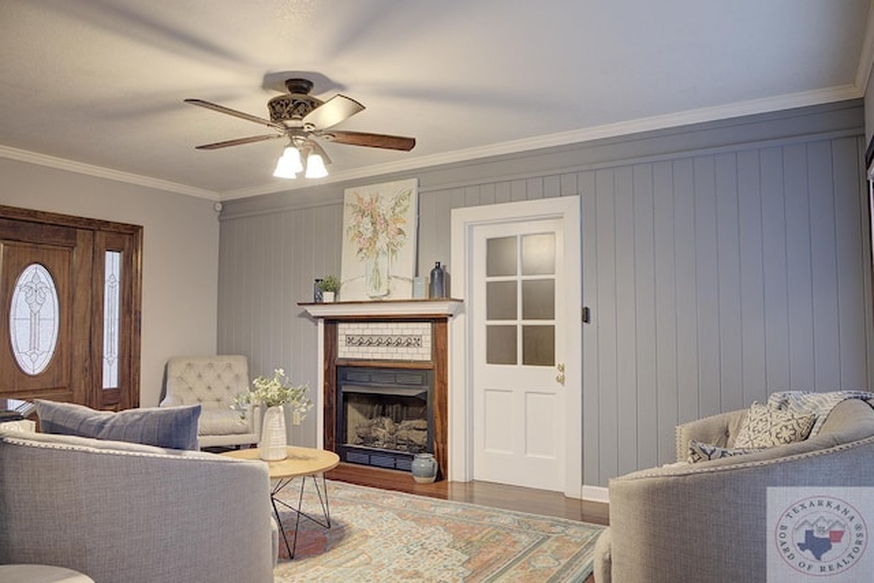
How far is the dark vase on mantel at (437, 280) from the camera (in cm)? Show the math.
Opposite edges: (438, 261), (438, 298)
True span ≈ 29.0 cm
Span in the image = 298 − 261 = 37 px
Focal length ≈ 630 px
Depth = focal length × true span / span in the image = 630 × 29.0 / 37 = 493.8 cm
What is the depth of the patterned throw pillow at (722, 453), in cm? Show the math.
Opposite edges: (690, 441), (762, 449)
True span ≈ 23.5 cm
Span in the image = √((762 − 690)² + (449 − 441)²) = 72 px
Depth = focal length × true span / span in the image = 630 × 23.5 / 72 = 205.6 cm
